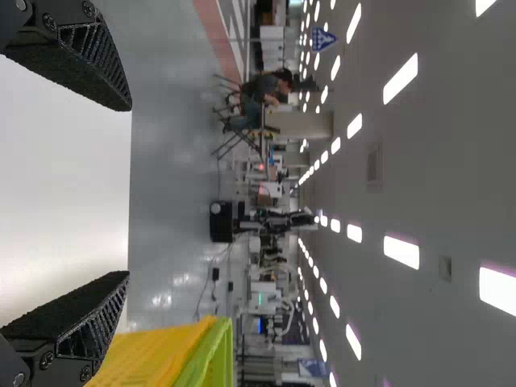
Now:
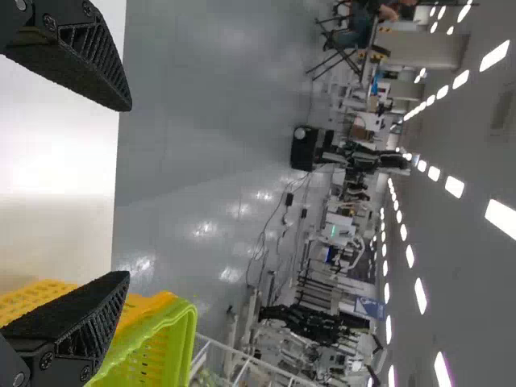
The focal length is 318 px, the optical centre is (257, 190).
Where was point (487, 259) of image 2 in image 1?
[396, 289]
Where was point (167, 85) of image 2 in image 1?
hidden
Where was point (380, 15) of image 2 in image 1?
[265, 102]
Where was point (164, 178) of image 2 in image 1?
hidden
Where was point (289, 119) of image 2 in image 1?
[202, 197]
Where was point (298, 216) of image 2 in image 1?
[226, 290]
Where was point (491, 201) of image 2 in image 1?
[385, 238]
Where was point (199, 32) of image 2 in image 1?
hidden
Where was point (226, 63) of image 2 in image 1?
[144, 152]
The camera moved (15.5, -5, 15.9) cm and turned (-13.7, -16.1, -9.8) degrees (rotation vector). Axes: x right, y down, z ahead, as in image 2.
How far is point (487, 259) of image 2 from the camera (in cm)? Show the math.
Same point in image 1: (396, 289)
Lens distortion: small
Without the rotation = (396, 289) rotated by (13.7, 16.1, 9.8) degrees = (492, 252)
Disparity in y = 252 - 259 = -7 px, too small to triangulate
Depth by eye ≈ 395.1 cm
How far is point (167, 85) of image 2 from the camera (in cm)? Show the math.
Same point in image 1: hidden, so can't triangulate
Depth by eye ≈ 168.1 cm
